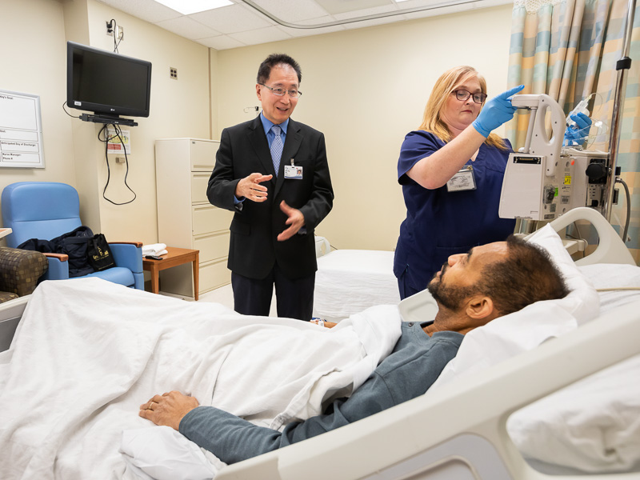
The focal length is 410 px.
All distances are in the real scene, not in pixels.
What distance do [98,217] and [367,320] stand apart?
3.31 m

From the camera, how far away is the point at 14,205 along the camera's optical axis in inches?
123

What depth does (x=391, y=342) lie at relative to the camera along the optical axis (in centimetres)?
106

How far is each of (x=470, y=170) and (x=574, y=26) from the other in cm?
218

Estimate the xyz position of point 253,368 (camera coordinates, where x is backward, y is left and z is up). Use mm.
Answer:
(-1126, 184, -354)

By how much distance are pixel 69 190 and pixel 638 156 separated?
165 inches

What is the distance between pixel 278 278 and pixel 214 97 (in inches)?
143

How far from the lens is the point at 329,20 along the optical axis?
398 centimetres

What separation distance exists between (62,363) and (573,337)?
4.58ft

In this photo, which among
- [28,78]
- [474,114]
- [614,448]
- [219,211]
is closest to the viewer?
[614,448]

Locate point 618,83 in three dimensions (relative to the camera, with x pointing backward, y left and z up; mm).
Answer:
(-1659, -1210, 635)

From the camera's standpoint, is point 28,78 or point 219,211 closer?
point 28,78

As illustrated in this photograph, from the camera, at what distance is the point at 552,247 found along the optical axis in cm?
118

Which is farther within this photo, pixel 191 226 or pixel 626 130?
pixel 191 226

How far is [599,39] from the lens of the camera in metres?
2.79

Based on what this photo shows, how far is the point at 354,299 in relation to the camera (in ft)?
10.1

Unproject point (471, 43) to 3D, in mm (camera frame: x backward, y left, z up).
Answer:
(-3752, -1392, 1804)

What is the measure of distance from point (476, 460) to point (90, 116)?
12.5 ft

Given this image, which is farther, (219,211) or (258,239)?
(219,211)

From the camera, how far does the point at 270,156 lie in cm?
207

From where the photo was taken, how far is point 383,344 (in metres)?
1.03

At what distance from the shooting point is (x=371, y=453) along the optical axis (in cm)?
48

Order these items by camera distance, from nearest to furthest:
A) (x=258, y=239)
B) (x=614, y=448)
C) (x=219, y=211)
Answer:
(x=614, y=448)
(x=258, y=239)
(x=219, y=211)
